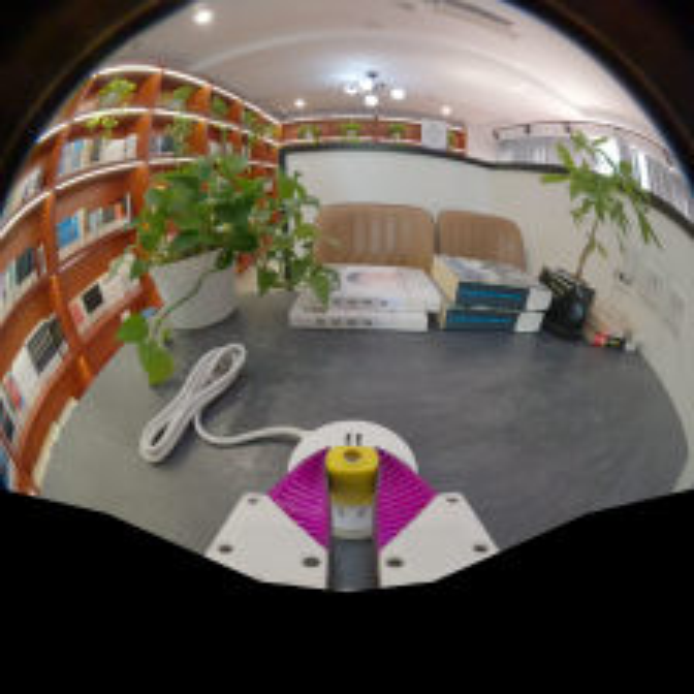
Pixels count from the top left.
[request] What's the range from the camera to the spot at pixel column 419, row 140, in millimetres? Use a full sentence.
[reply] Looking through the camera, the spot at pixel column 419, row 140 is about 3441 millimetres away.
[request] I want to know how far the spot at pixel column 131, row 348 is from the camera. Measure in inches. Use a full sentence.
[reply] Looking through the camera, the spot at pixel column 131, row 348 is about 14.9 inches away.
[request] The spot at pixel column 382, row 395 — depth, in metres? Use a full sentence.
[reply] From where the picture was taken, the spot at pixel column 382, row 395 is about 0.303 metres away.
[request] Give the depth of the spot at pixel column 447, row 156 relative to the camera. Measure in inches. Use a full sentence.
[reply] Along the camera's viewing axis, the spot at pixel column 447, row 156 is 43.1 inches out.
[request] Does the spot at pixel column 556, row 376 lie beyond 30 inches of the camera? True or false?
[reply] False
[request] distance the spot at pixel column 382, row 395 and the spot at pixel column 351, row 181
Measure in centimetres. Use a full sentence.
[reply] The direct distance between the spot at pixel column 382, row 395 and the spot at pixel column 351, row 181 works out to 129.8 centimetres.
